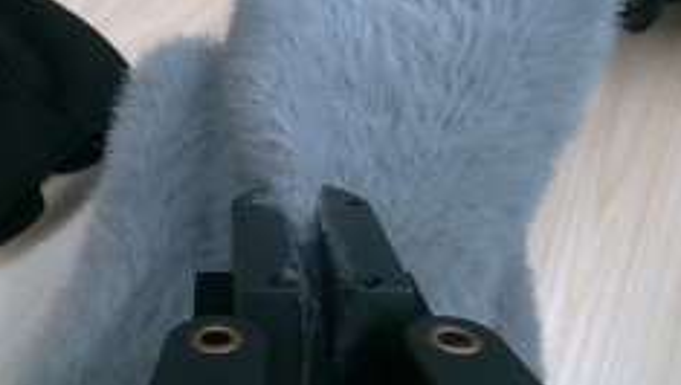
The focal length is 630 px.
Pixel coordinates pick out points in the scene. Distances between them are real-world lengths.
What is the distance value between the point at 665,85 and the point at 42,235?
0.279m

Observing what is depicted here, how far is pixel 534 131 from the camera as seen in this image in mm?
143

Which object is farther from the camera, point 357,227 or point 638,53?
point 638,53

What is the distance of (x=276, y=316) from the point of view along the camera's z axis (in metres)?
0.079

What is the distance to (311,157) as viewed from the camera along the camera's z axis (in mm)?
116

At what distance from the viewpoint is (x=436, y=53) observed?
0.428 ft

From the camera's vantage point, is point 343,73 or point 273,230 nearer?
point 273,230

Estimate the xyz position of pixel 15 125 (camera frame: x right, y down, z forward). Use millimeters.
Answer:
(-108, -22, 195)

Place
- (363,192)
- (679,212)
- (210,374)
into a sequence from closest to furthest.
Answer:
1. (210,374)
2. (363,192)
3. (679,212)

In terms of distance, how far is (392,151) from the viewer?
125 mm

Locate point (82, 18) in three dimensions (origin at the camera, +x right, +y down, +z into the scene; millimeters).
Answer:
(-106, -72, 247)

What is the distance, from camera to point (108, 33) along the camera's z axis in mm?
247

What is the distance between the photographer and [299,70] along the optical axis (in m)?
0.120

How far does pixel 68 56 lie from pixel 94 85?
17 mm

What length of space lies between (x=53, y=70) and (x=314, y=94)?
5.37 inches

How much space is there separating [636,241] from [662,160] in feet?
0.152

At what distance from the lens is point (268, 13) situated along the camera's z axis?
126mm
